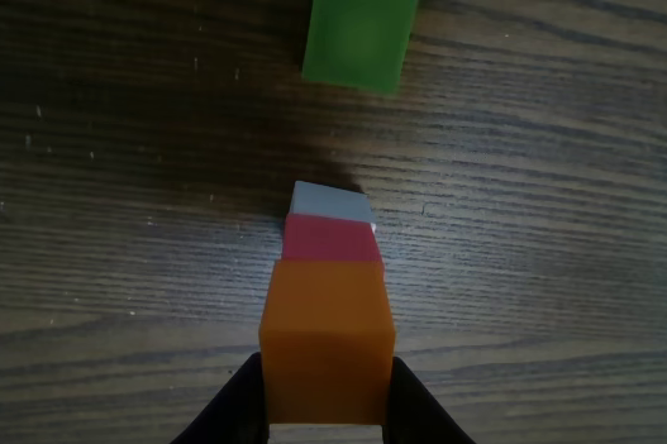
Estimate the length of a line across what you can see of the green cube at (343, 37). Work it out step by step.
Real size ~ 2.5 cm
Edge pixels: (309, 31), (406, 48)
Size in pixels = sqrt((406 - 309)**2 + (48 - 31)**2) = 98 px
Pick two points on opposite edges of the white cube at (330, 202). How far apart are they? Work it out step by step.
Real size ~ 2.6 cm
Edge pixels: (292, 197), (370, 209)
Size in pixels = sqrt((370 - 292)**2 + (209 - 197)**2) = 79 px
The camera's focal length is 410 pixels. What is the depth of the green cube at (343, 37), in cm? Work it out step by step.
Depth = focal length * real size / size in pixels = 410 * 2.5 / 98 = 10.5 cm
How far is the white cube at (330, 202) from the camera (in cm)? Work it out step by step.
Depth = focal length * real size / size in pixels = 410 * 2.6 / 79 = 13.5 cm
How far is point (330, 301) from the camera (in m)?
0.086
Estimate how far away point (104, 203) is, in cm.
14.4
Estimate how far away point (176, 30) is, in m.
0.124
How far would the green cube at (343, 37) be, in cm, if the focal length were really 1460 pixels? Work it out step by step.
Depth = focal length * real size / size in pixels = 1460 * 2.5 / 98 = 37.2 cm
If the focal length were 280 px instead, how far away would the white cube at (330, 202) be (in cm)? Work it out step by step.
Depth = focal length * real size / size in pixels = 280 * 2.6 / 79 = 9.2 cm
